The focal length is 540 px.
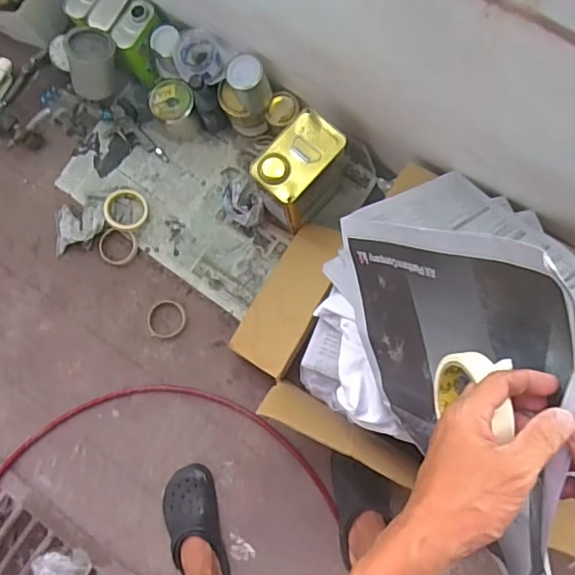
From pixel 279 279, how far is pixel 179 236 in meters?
0.296

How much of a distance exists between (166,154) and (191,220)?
0.568 feet

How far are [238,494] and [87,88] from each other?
3.069ft

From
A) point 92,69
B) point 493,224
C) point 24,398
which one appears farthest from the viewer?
point 24,398

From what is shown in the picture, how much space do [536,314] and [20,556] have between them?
4.172 feet

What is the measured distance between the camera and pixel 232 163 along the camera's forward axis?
4.134 feet

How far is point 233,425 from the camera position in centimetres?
117.0

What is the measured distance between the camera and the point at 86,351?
125.1cm

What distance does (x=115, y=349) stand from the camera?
1.230 metres

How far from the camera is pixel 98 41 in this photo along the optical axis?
3.582 feet

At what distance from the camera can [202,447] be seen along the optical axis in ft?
3.868

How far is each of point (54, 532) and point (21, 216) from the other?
2.404 ft

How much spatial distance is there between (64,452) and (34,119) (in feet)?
2.566

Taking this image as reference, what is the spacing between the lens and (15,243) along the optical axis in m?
1.305

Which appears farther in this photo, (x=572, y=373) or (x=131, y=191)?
(x=131, y=191)

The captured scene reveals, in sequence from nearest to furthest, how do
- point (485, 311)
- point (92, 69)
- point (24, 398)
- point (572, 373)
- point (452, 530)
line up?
point (452, 530), point (572, 373), point (485, 311), point (92, 69), point (24, 398)

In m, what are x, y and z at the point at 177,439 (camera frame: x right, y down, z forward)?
(-0.243, 0.334, 1.182)

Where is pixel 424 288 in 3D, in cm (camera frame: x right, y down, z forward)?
(14.7, 0.1, 57.7)

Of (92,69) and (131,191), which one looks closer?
(92,69)

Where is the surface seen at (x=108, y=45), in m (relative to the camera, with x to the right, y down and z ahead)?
(-0.369, -0.498, 1.104)

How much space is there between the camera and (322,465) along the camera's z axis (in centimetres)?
113.9

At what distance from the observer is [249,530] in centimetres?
114.1

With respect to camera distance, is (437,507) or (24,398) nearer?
(437,507)
